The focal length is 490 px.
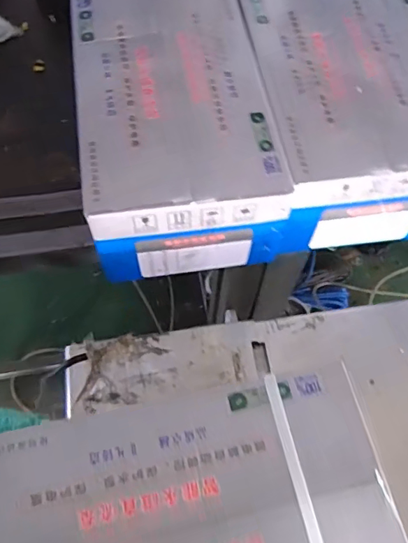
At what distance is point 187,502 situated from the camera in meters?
0.444

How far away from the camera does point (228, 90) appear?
592 mm

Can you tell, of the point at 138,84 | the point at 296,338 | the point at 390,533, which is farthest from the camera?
the point at 296,338

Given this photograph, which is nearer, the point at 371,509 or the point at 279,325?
the point at 371,509

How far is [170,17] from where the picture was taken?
64.4cm

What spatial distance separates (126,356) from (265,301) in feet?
1.151

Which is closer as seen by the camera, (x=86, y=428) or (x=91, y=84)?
(x=86, y=428)

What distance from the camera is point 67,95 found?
0.795 m

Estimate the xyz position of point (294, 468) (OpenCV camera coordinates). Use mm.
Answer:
(84, 179, 450)

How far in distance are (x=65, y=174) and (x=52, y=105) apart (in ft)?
0.465

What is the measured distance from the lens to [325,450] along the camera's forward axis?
46.0 cm

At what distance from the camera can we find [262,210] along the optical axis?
55.4 cm

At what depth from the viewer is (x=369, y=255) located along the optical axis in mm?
1533

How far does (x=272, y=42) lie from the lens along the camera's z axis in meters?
0.636

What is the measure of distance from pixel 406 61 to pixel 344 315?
360 mm

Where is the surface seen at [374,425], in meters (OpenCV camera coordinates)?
(0.219, 0.195, 0.621)

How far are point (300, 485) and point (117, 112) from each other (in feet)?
1.470

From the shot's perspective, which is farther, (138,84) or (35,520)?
(138,84)

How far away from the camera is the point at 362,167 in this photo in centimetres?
55.3

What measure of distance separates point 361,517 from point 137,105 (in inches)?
19.45

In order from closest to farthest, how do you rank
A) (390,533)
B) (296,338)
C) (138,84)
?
1. (390,533)
2. (138,84)
3. (296,338)

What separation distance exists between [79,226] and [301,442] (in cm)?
42.0

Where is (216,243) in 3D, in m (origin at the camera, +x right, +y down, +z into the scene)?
(0.016, -0.036, 0.601)
